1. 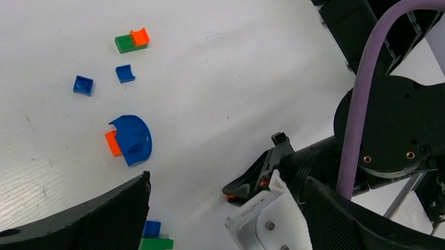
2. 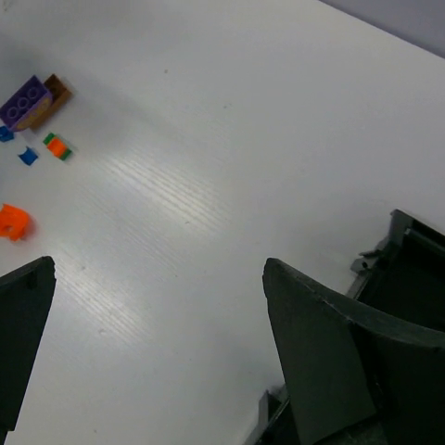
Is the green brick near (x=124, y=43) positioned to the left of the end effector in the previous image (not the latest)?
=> yes
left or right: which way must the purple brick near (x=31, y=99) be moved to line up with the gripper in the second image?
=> right
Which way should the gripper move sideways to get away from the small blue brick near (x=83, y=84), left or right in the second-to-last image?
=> right
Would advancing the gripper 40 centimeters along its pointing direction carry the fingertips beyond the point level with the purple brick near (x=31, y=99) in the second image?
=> yes
